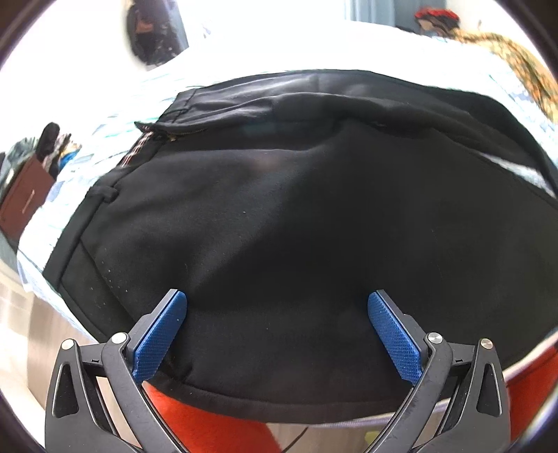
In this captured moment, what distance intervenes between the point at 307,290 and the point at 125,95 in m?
0.68

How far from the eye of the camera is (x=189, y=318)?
103 mm

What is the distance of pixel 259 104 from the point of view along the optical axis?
0.584 ft

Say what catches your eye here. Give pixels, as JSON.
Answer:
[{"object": "brown cabinet", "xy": [24, 198]}, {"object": "light blue patterned sheet", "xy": [104, 125]}, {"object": "yellow patterned cloth", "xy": [515, 66]}]

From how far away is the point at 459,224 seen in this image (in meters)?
0.11

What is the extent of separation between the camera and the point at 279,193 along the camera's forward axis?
0.13m

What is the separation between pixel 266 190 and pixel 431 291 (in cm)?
11.5

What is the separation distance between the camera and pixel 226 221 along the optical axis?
0.406 ft

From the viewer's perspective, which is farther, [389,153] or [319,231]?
[389,153]

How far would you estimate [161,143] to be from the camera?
0.608ft

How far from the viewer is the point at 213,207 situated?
0.427 feet

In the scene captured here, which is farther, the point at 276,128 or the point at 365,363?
the point at 276,128

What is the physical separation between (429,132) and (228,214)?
20.6 centimetres

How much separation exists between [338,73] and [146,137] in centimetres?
29.4

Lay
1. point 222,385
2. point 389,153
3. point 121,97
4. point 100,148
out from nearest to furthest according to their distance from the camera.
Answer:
point 222,385
point 389,153
point 100,148
point 121,97

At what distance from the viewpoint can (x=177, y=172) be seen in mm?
148

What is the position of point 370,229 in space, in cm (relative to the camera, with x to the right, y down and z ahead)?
(5.4, -0.1, 11.7)

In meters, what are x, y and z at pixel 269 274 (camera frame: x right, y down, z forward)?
(-0.004, 0.023, 0.109)
